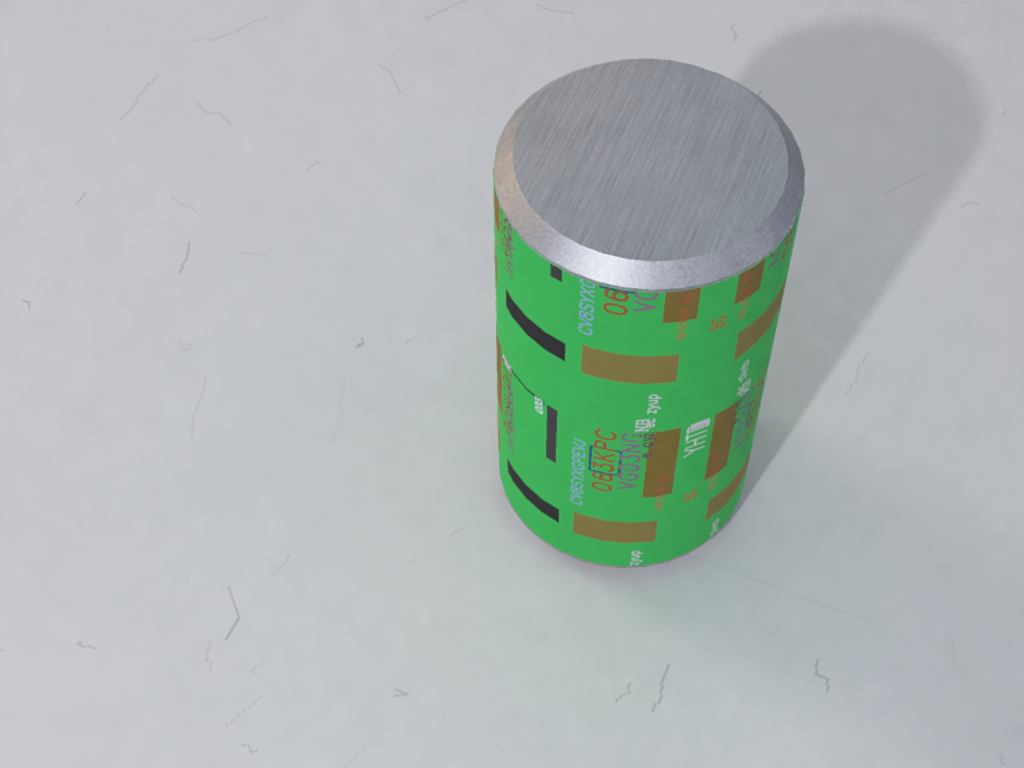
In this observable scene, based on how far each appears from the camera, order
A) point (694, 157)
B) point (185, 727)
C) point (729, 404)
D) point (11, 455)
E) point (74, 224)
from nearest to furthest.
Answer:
1. point (694, 157)
2. point (729, 404)
3. point (185, 727)
4. point (11, 455)
5. point (74, 224)

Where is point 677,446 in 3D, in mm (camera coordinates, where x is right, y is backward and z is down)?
(38, -384, 14)

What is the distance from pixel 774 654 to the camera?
0.418 metres

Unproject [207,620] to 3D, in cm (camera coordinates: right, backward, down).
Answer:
(-7.7, -42.4, 6.0)

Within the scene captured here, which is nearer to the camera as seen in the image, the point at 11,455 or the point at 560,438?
the point at 560,438

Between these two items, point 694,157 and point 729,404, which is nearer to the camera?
point 694,157

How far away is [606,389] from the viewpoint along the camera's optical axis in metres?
0.365

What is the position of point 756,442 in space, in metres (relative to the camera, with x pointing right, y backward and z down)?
(0.067, -0.455, 0.016)

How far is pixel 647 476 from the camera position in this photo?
392 millimetres

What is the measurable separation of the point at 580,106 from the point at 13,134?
23.7cm

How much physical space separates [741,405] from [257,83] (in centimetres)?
22.5

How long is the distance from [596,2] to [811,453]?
0.187 m

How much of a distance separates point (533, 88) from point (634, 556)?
179mm

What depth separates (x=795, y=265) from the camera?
491mm

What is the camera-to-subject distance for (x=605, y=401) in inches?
14.52

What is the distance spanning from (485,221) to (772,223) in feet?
0.564

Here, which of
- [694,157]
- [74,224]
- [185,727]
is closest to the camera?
[694,157]

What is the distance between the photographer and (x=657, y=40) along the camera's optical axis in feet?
1.792

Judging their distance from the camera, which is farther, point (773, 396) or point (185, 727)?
point (773, 396)

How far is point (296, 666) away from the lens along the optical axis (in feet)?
1.366

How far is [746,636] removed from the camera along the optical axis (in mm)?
421

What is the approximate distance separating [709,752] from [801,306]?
0.141 metres

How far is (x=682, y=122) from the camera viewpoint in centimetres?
35.6
